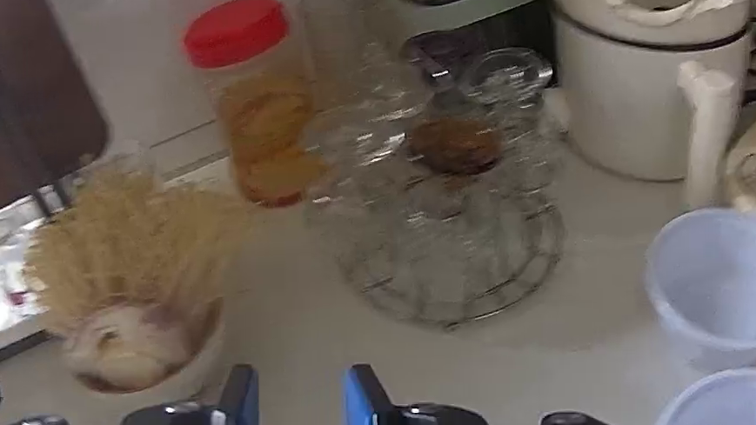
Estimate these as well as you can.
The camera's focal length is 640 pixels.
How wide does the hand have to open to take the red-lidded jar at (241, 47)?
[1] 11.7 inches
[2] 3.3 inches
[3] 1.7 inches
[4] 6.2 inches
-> [2]
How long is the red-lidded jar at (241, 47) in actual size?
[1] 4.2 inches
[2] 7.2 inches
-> [2]
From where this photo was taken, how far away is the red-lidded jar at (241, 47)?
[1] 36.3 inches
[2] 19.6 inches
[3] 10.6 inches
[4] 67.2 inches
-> [2]
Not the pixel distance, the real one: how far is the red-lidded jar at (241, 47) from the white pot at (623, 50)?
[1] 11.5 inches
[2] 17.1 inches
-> [1]
